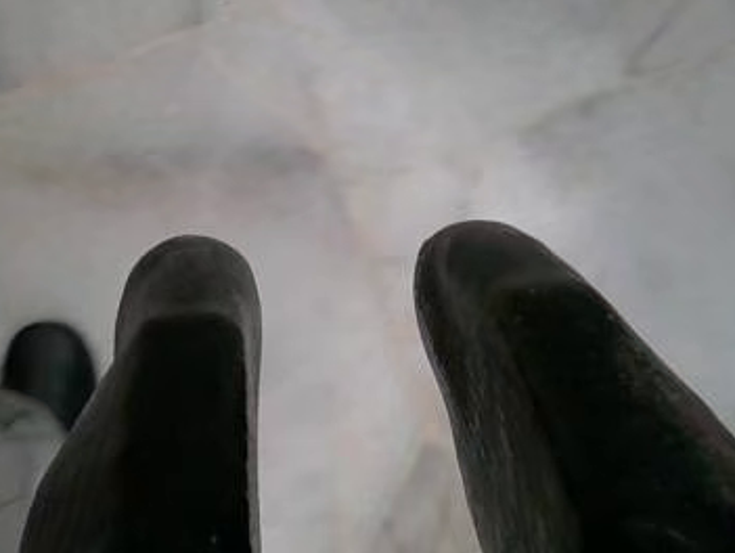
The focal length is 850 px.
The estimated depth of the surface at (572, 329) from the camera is 2.9 inches.
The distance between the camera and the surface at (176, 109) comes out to 24.4 inches.
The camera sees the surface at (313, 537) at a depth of 25.8 inches.
